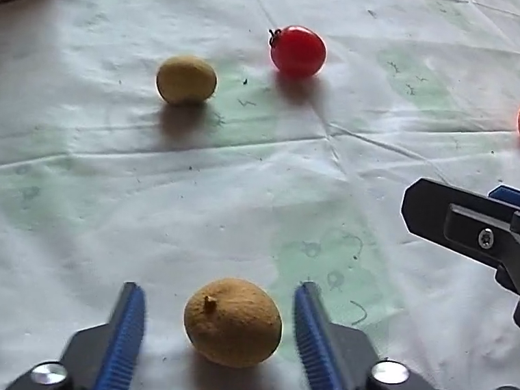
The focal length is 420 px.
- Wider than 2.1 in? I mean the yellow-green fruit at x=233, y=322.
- no
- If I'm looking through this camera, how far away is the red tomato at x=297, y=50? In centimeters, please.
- The depth of the red tomato at x=297, y=50 is 20.7 cm.
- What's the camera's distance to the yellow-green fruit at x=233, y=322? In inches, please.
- The yellow-green fruit at x=233, y=322 has a depth from the camera of 4.4 in.
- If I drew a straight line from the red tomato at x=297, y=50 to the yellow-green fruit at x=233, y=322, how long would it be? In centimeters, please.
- The 3D distance between the red tomato at x=297, y=50 and the yellow-green fruit at x=233, y=322 comes to 15.0 cm.
